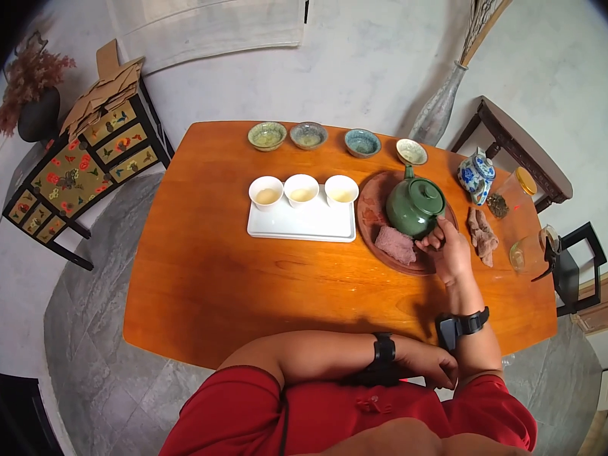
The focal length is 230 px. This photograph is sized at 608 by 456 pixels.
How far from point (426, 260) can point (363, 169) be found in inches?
9.93

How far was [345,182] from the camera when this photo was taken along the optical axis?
42.7cm

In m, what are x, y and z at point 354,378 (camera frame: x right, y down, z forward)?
(0.075, 0.231, 0.301)

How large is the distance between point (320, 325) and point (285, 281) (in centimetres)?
10.0

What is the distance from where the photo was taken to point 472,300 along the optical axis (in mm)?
295

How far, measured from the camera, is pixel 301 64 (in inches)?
36.62

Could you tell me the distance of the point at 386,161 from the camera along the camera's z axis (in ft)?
1.817

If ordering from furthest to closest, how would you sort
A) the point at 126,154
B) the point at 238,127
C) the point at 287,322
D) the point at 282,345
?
the point at 126,154, the point at 238,127, the point at 287,322, the point at 282,345

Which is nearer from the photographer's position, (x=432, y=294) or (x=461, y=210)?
(x=432, y=294)

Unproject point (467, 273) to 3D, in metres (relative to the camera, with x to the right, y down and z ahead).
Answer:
(0.262, 0.072, 0.304)

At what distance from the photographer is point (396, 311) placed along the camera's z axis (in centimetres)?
38.8

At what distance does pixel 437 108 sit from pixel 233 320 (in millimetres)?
1278

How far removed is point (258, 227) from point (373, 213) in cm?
22.7

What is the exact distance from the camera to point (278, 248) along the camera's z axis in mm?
433

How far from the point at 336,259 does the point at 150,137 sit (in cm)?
88.2

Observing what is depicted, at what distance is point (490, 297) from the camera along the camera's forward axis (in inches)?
15.86

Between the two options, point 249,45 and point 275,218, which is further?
point 249,45

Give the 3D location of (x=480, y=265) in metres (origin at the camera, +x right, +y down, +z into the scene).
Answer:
(0.414, 0.085, 0.431)

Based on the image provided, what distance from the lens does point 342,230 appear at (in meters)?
0.441

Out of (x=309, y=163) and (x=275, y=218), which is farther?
(x=309, y=163)

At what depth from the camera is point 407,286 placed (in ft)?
1.346

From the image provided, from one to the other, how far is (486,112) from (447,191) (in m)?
0.746

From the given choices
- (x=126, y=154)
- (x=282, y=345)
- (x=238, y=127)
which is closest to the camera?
(x=282, y=345)
